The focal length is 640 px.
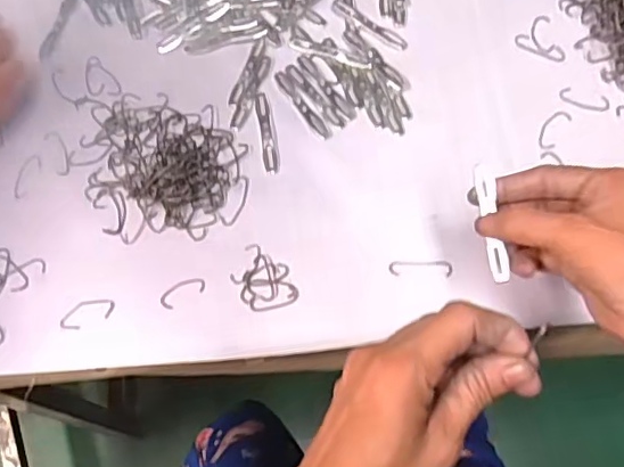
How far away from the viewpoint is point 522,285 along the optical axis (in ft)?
1.445

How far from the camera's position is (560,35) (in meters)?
0.533

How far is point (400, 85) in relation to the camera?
509mm

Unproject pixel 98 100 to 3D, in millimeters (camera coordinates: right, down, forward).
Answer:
(-170, -106, 499)

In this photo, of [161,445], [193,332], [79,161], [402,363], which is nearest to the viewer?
[402,363]

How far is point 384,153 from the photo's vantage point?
49.1 centimetres

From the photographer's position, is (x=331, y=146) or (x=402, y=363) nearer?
(x=402, y=363)

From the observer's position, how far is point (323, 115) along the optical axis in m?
0.500

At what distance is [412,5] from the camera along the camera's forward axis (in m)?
0.542

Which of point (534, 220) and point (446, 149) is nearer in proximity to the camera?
point (534, 220)

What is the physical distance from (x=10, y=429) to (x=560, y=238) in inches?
38.13

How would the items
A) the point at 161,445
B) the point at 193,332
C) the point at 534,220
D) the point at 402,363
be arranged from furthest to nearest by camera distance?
the point at 161,445, the point at 193,332, the point at 534,220, the point at 402,363

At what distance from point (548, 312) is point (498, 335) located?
0.566ft

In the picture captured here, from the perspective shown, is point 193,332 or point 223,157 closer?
point 193,332

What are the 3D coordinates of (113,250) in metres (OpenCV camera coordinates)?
(-0.144, 0.012, 0.452)

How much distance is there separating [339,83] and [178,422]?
788 millimetres

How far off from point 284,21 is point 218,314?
0.251 m

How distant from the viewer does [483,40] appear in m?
0.534

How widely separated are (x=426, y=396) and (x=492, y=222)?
13.7cm

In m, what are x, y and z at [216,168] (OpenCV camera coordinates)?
(-0.072, -0.049, 0.478)

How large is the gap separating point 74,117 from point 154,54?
8.3 centimetres

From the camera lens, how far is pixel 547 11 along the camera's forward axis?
0.544 m

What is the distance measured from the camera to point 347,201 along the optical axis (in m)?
0.475
